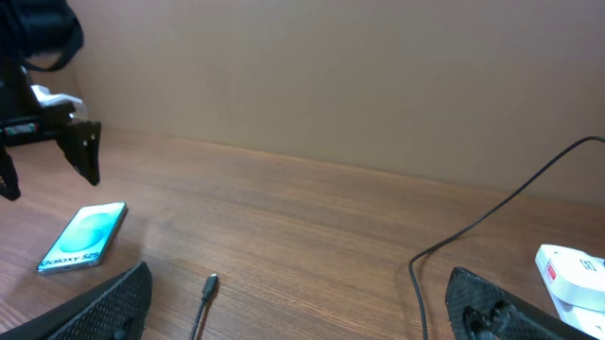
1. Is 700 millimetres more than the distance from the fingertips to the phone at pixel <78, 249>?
yes
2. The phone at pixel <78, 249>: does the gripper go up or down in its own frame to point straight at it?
down
